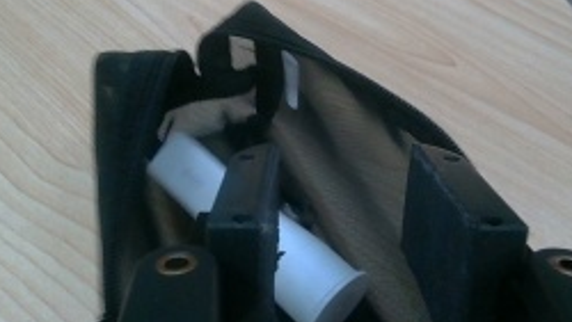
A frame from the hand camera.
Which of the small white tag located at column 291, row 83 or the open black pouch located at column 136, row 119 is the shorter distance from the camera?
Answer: open black pouch
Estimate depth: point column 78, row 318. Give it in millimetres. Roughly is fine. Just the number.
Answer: 173
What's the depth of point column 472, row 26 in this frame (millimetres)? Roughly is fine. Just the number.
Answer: 259
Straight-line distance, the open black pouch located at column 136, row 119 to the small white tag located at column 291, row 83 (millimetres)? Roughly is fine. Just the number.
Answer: 65
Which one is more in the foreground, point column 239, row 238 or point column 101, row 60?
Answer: point column 239, row 238
